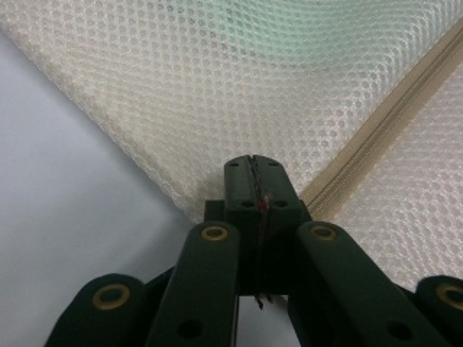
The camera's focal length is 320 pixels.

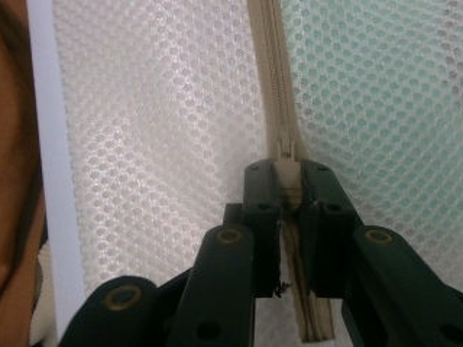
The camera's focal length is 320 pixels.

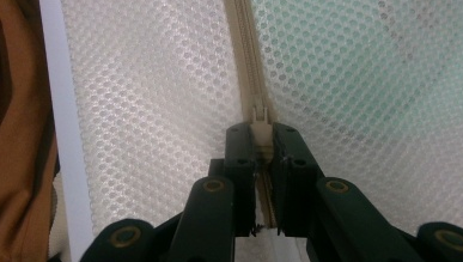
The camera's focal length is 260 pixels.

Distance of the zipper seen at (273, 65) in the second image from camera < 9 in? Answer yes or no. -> yes
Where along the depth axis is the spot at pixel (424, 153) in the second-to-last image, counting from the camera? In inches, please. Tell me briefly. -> Its depth is about 4.7 in.
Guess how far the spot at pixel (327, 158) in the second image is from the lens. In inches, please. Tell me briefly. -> Depth: 4.6 in.
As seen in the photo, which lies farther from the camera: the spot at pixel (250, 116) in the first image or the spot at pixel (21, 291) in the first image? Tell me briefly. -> I think the spot at pixel (250, 116) in the first image.
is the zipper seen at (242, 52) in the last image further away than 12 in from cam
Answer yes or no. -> no
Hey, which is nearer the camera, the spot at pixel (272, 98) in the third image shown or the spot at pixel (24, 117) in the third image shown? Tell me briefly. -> The spot at pixel (272, 98) in the third image shown is closer to the camera.
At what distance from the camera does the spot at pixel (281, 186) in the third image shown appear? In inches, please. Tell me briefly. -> 3.1 in.
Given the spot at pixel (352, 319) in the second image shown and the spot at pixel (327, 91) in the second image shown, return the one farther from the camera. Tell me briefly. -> the spot at pixel (327, 91) in the second image shown
